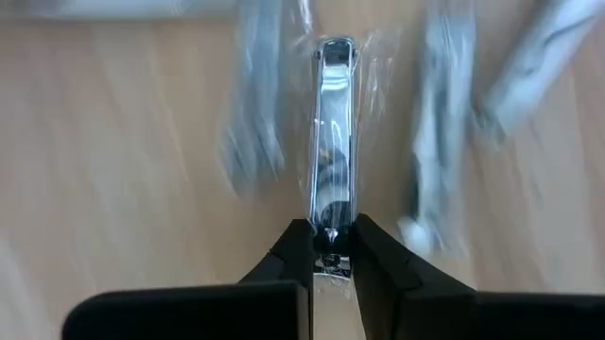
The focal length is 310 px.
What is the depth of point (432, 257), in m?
0.110
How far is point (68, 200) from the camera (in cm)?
10.4
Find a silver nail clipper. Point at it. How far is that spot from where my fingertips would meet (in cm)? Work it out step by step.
Where the fingertips would meet: at (333, 226), depth ≈ 11.0 cm
Silver nail clipper: at (333, 213), depth ≈ 9.9 cm
Ahead = object depth - fingertip depth = 9.9 - 11.0 = -1.1 cm
Right of the fingertips ≈ -0.1 cm
Down from the fingertips ≈ -0.6 cm
Straight-line distance = √(ahead² + right² + down²) = √((-1.1)² + (-0.1)² + (-0.6)²) = 1.3 cm
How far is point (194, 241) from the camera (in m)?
0.107
